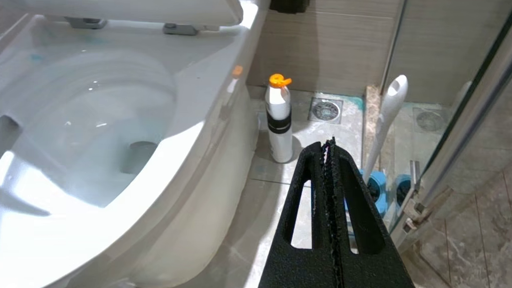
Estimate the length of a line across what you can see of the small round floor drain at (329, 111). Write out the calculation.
Real size ≈ 8.0 cm
Opposite edges: (312, 111), (339, 111)
Apparent size = 339 − 312 = 27 px
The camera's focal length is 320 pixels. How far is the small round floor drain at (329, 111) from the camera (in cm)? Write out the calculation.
Depth = focal length × real size ÷ apparent size = 320 × 8.0 ÷ 27 = 94.8 cm
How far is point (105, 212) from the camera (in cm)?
35.8
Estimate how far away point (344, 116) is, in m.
0.956
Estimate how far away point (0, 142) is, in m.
0.478
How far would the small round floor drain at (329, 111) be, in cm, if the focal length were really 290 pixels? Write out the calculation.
Depth = focal length × real size ÷ apparent size = 290 × 8.0 ÷ 27 = 85.9 cm
